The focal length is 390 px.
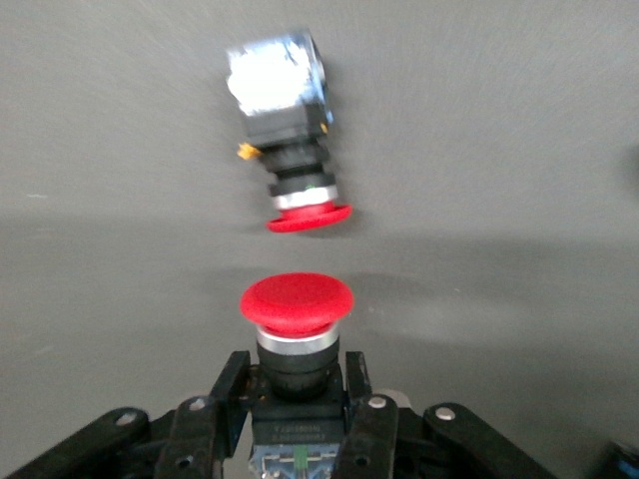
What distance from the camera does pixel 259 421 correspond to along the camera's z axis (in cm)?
13.1

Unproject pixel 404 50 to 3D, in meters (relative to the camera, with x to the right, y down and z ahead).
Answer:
(0.037, -0.086, 0.172)

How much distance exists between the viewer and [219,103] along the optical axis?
0.592 feet

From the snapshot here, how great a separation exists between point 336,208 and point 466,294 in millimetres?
85

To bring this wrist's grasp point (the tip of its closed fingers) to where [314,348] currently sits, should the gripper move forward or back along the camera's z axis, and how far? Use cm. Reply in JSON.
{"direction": "back", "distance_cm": 3.5}

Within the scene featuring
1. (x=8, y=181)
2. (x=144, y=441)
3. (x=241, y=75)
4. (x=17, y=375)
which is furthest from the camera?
(x=17, y=375)

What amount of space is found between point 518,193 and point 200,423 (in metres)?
0.168

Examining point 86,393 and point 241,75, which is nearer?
point 241,75

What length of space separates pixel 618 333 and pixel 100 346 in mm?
281

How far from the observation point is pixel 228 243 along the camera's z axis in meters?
0.197

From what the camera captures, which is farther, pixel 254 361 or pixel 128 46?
pixel 254 361

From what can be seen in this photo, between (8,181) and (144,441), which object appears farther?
(8,181)

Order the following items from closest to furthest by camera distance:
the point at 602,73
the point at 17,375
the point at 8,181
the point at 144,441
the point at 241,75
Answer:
the point at 144,441, the point at 241,75, the point at 602,73, the point at 8,181, the point at 17,375

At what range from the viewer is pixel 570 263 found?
19.3 cm

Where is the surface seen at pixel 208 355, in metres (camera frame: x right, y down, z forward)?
(-0.063, 0.062, 0.214)

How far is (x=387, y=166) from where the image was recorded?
18.5cm

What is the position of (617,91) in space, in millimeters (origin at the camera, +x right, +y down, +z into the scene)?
(133, -69, 173)

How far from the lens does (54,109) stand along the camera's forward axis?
7.22 inches

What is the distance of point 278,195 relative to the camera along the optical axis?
16.2 centimetres

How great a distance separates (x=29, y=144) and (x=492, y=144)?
223 mm

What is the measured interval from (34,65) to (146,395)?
0.179 meters

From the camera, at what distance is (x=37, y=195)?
194mm

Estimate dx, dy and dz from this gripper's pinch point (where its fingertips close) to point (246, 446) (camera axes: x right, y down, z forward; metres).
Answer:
(-0.035, 0.059, 0.065)

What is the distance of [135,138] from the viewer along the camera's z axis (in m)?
0.186

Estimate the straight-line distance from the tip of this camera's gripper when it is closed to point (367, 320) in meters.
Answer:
0.057

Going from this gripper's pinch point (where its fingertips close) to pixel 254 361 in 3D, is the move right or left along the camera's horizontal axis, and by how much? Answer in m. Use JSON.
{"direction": "left", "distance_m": 0.027}

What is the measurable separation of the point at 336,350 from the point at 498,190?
4.41 inches
